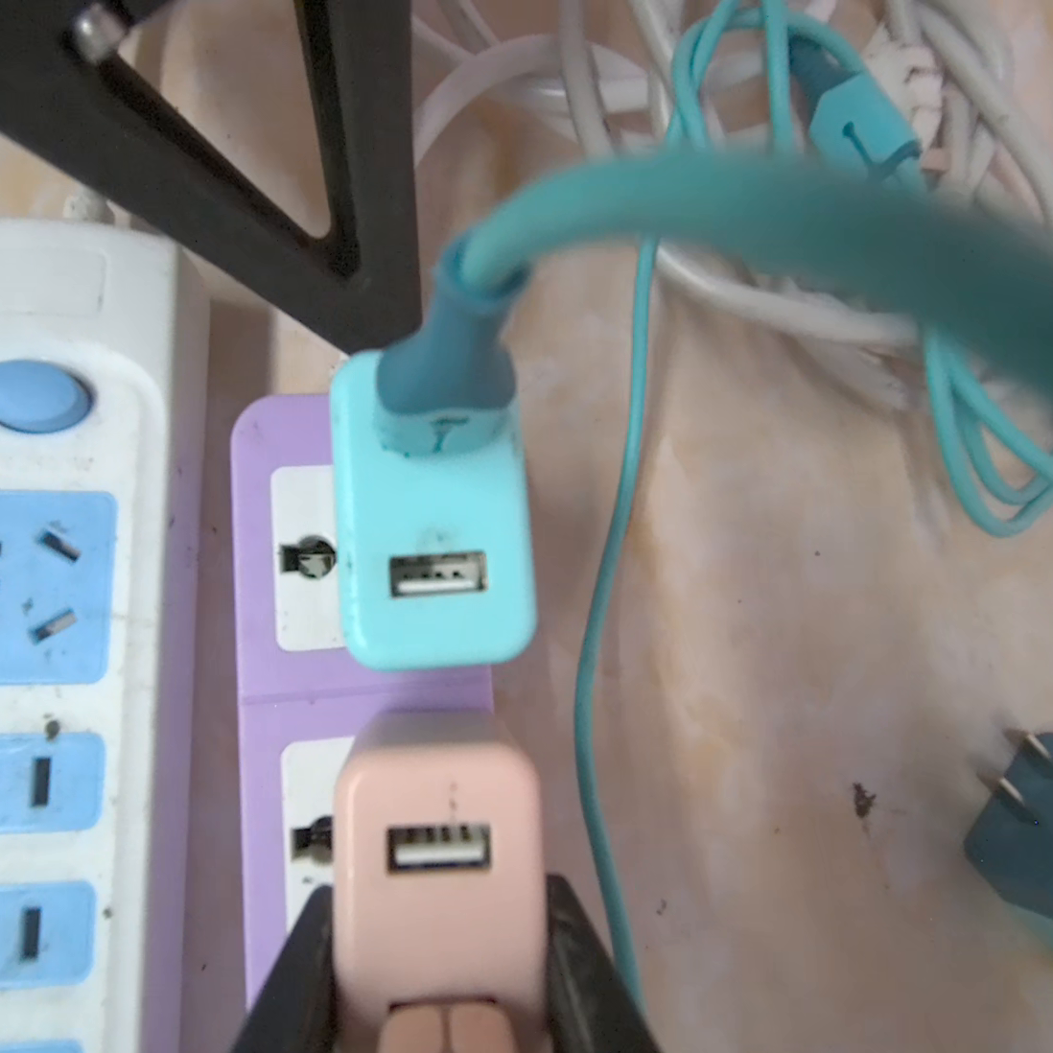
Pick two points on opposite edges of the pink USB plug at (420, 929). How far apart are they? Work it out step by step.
Actual size ~ 2.5 cm
Edges: (334, 932), (546, 927)
Size in pixels = sqrt((546 - 334)**2 + (932 - 927)**2) = 212 px
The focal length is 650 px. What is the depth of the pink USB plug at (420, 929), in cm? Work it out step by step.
Distance from the camera = focal length * actual size / size in pixels = 650 * 2.5 / 212 = 7.7 cm
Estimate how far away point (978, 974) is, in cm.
16.3
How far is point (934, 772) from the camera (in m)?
0.170
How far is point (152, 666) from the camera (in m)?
0.121
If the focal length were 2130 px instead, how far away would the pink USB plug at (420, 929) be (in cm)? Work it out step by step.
Distance from the camera = focal length * actual size / size in pixels = 2130 * 2.5 / 212 = 25.1 cm
